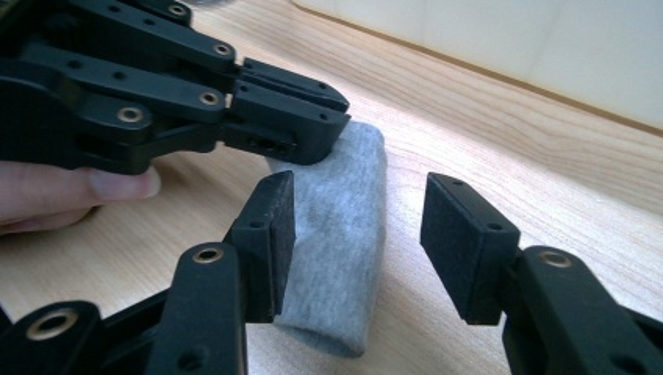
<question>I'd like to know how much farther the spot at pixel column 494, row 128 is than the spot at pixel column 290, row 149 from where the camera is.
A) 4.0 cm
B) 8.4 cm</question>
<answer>A</answer>
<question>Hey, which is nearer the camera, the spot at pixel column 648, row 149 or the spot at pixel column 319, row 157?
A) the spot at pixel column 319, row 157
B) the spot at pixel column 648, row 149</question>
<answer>A</answer>
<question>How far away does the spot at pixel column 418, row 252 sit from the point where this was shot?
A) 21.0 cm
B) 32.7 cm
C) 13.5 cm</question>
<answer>C</answer>
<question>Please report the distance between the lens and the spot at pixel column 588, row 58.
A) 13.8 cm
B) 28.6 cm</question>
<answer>A</answer>
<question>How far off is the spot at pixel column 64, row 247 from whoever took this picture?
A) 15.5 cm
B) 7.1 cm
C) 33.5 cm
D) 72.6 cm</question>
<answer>A</answer>
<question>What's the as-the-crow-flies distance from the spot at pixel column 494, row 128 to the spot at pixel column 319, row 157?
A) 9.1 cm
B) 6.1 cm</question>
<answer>A</answer>
